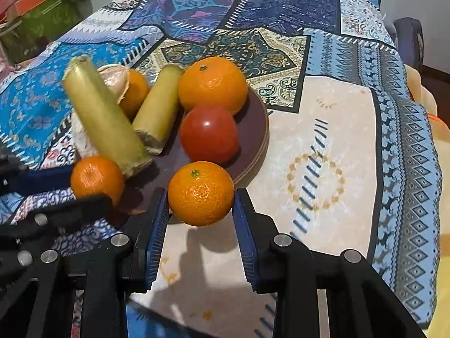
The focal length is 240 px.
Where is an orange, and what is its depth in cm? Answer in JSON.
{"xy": [201, 189], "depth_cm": 10.7}
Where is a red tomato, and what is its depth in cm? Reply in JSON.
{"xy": [208, 131], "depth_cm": 17.4}
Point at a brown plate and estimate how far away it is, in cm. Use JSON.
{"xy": [253, 118], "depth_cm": 21.9}
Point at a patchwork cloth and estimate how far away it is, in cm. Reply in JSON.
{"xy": [350, 172], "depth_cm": 17.8}
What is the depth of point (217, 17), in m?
0.41
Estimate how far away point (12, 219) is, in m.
0.20
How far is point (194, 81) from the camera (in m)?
0.21
